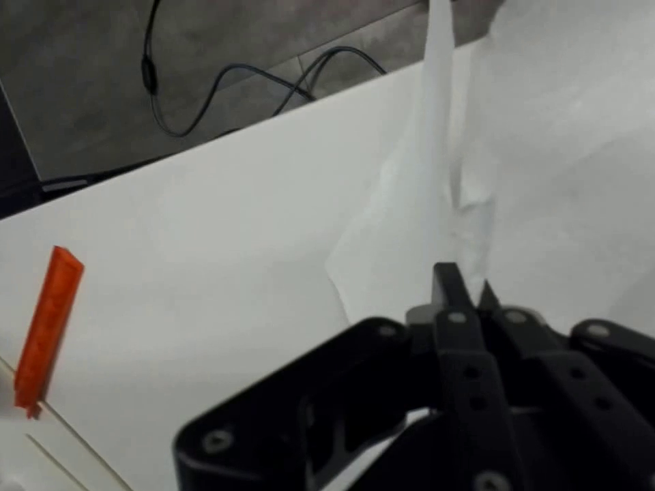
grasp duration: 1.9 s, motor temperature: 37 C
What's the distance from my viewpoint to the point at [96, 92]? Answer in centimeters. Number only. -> 163.4
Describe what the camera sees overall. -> A black gripper reaches over a white tabletop toward a thin, crumpled white sheet. An orange-red wrapper and some thin sticks lie on the left side of the table. Beyond the table's edge, black cables rest on a grey floor.
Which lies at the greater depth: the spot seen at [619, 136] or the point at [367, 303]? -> point at [367, 303]
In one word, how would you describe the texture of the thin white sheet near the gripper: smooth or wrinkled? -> Wrinkled
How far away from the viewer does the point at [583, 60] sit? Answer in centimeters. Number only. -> 19.3
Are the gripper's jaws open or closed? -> Closed or nearly closed
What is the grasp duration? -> 1.9 s
